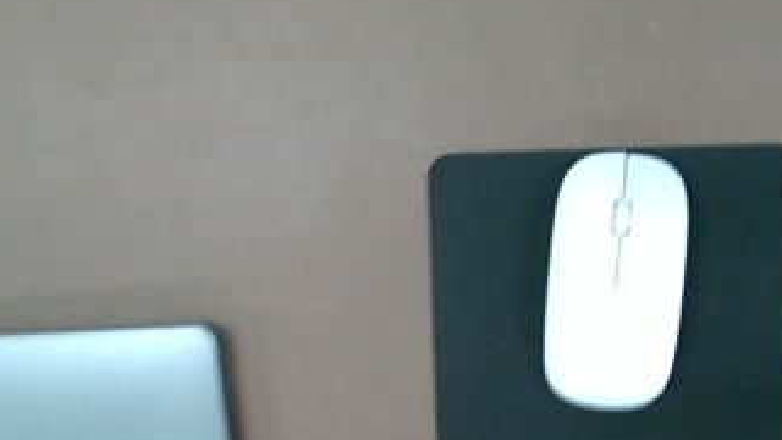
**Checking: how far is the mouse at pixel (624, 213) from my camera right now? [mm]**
Looks like 402 millimetres.

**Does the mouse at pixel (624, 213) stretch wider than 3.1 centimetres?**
yep

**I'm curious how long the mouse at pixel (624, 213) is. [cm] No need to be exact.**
That's around 11 centimetres.

